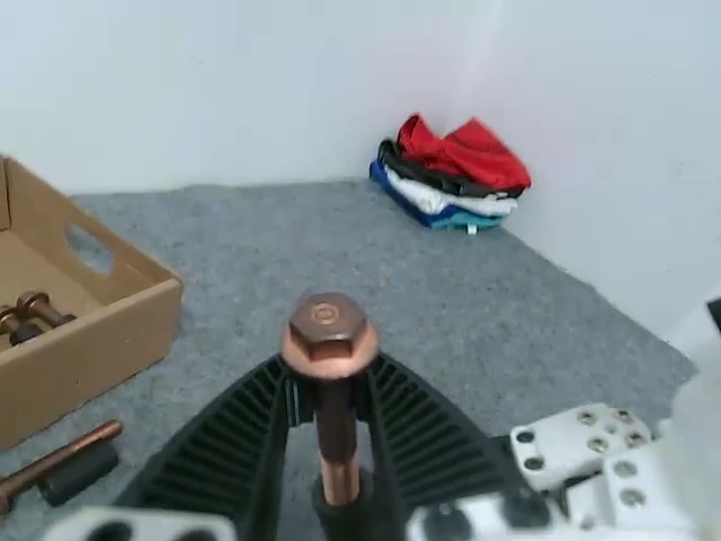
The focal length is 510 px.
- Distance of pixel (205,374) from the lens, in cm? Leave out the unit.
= 35.5
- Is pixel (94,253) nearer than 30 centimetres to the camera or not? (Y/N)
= N
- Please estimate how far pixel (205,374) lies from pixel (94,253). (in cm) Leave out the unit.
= 15.7
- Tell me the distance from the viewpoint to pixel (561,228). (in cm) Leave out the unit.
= 69.9
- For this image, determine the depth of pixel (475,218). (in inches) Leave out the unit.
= 27.7
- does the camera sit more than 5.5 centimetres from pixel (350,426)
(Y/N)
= Y
